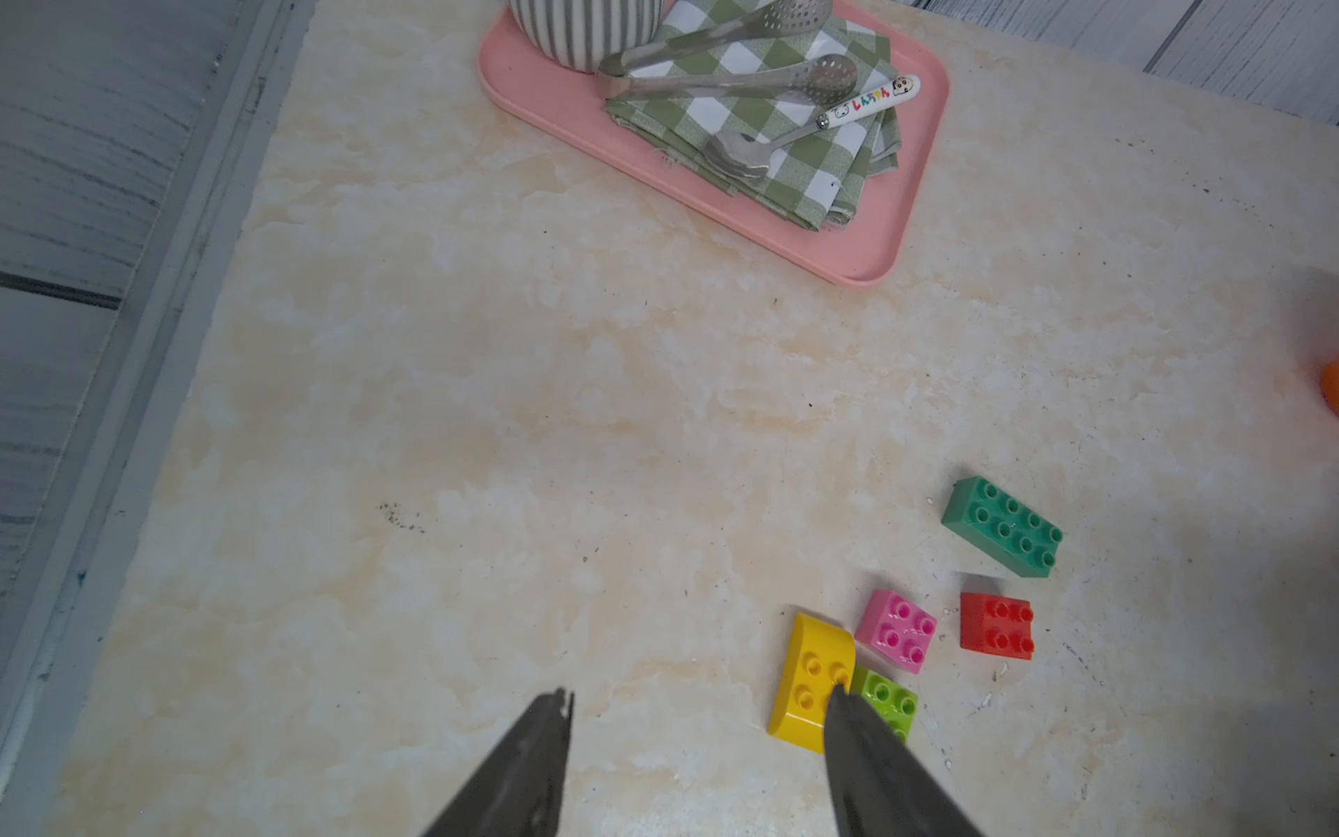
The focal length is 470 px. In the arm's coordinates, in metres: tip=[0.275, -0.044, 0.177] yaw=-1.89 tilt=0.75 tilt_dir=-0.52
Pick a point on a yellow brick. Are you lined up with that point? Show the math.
Yellow brick: at (812, 678)
Going straight down, the gripper lands at: (630, 627)
Error right in the image ≈ 0.094 m
Error up in the image ≈ -0.024 m
Image right, in the arm's axes = (cos(yaw), sin(yaw)) = (cos(-1.89), sin(-1.89)) = (-0.314, -0.949)
Image up, in the arm's axes = (-sin(yaw), cos(yaw)) = (0.949, -0.314)
Move = error right × image right + error up × image up = 0.094 × (-0.314, -0.949) + (-0.024) × (0.949, -0.314) = (-0.052, -0.082) m
Goal = tip + move = (0.275, -0.044) + (-0.052, -0.082) = (0.223, -0.126) m
Distance to move = √((-0.052)² + (-0.082)²) = 0.097 m
Lined up (within 0.02 m)? 0.097 ≥ 0.02, so no
